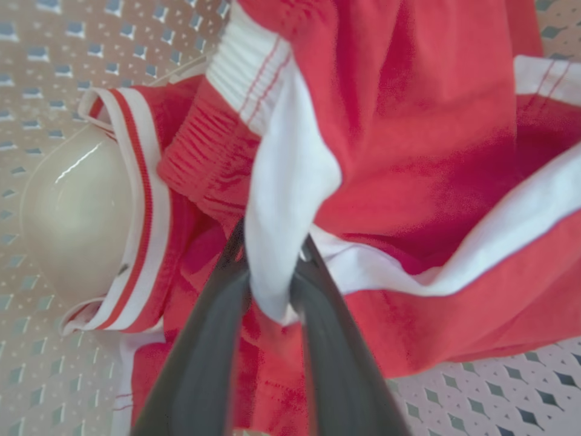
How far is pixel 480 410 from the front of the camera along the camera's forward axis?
0.429ft

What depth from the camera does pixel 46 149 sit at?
115 millimetres

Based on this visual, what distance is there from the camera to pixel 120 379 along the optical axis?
5.56 inches

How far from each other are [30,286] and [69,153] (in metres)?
0.062

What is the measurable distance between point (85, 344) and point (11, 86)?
11.7cm

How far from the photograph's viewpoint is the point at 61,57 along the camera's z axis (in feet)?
0.298

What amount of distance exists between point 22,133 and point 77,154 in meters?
0.024

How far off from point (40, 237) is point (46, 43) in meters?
0.085

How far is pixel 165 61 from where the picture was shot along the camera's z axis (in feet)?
0.431

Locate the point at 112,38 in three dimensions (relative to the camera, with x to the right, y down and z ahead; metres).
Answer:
(-0.067, -0.068, 0.101)

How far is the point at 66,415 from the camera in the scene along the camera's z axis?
0.108 metres

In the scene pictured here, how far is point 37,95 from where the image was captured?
0.095m

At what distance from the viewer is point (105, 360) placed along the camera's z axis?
0.457 ft

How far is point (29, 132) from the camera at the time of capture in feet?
0.340

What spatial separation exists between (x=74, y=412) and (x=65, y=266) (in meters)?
0.063

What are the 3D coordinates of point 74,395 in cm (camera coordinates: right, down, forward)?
(-9.2, 7.6, 11.6)

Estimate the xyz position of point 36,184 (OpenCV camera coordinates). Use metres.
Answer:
(-0.113, -0.015, 0.119)
